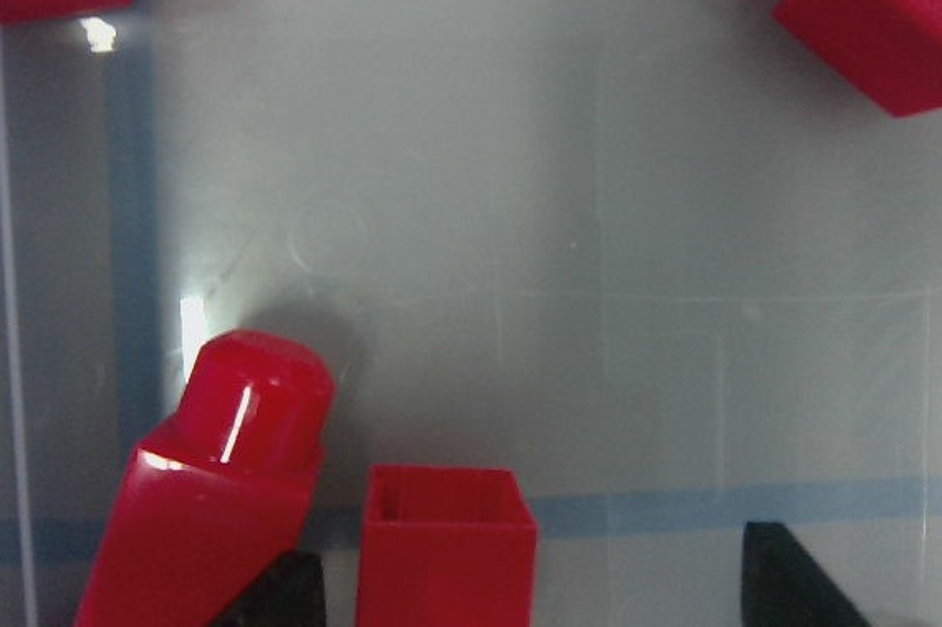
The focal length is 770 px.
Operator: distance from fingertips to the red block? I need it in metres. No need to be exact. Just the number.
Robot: 0.03
